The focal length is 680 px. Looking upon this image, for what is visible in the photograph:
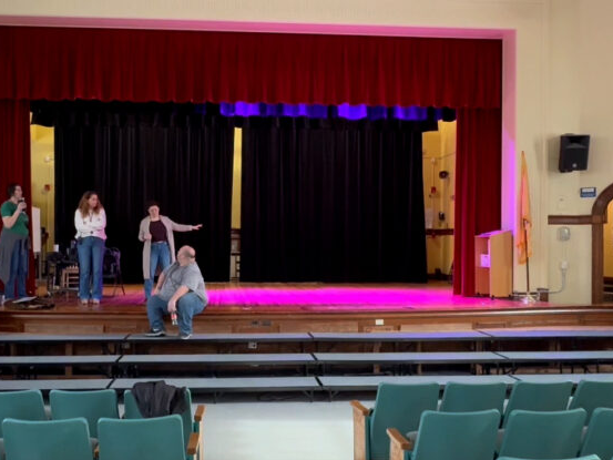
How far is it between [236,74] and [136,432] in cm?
787

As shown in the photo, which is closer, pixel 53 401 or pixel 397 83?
pixel 53 401

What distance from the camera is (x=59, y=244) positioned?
14449mm

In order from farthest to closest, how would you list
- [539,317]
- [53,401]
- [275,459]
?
[539,317] → [275,459] → [53,401]

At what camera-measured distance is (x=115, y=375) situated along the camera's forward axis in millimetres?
7880

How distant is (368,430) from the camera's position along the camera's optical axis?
4.63 metres

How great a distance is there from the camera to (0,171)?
10.4 m

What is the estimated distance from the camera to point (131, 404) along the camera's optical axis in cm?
444

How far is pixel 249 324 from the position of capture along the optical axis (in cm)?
885

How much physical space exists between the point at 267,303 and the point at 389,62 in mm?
4234

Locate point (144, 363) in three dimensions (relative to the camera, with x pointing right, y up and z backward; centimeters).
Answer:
(-181, -148, -747)

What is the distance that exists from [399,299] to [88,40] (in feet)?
20.4

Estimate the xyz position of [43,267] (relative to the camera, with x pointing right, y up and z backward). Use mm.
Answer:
(-5234, -752, -13255)

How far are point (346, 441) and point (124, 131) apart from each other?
36.0 ft

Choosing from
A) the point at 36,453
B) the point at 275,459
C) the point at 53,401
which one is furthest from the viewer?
the point at 275,459

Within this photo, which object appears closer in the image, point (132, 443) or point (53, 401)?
point (132, 443)

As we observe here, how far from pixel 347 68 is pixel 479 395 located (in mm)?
7067

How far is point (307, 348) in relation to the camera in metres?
8.68

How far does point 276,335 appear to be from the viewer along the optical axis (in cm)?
845

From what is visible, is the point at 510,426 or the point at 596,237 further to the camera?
the point at 596,237

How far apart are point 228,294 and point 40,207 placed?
247 inches

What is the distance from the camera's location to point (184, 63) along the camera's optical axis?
10446 millimetres

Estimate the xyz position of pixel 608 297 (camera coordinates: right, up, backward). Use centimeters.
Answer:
(552, -126, -1301)
